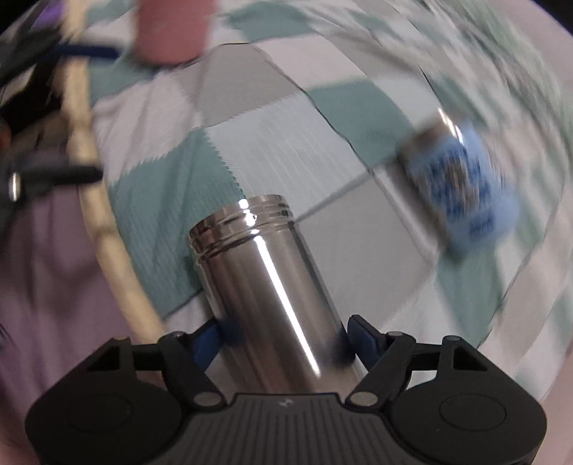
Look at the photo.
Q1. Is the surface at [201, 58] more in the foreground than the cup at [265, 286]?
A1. No.

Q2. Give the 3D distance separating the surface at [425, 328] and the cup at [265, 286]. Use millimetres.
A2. 146 mm

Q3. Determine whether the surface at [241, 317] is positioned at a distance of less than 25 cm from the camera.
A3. Yes.

